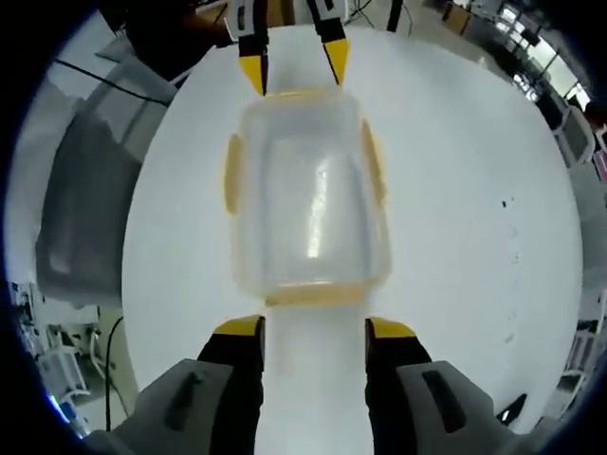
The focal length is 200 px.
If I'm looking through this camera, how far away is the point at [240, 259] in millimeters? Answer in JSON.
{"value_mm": 200}
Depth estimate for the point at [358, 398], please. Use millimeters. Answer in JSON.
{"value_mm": 163}
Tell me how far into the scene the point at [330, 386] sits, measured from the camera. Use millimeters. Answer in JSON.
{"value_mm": 169}
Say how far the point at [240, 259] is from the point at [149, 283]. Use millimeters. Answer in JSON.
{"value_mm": 149}
